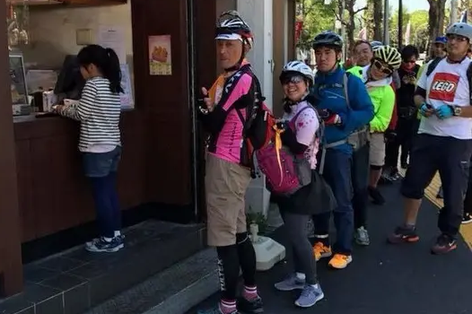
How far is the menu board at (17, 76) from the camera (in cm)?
466.0
